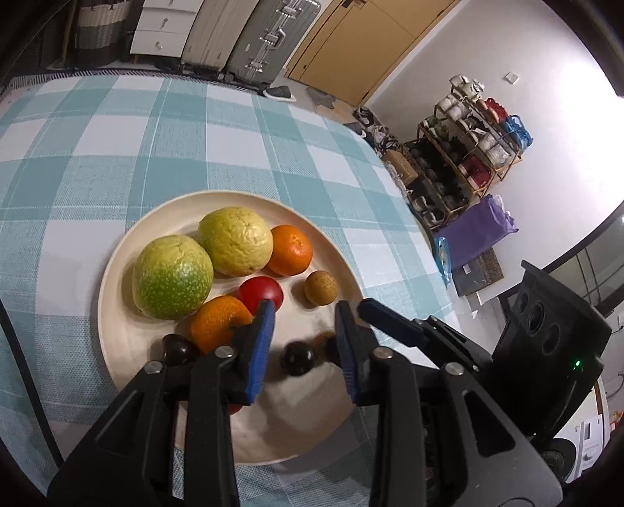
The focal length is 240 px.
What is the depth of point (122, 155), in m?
0.189
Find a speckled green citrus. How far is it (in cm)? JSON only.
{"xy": [172, 278], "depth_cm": 12.2}
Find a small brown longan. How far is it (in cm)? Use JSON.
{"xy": [321, 288], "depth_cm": 20.7}
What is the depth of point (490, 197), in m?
1.289
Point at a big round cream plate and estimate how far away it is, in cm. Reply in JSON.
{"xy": [117, 249], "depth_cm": 12.6}
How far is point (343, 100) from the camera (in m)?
2.727
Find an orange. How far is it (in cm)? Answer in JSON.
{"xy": [291, 250], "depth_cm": 20.1}
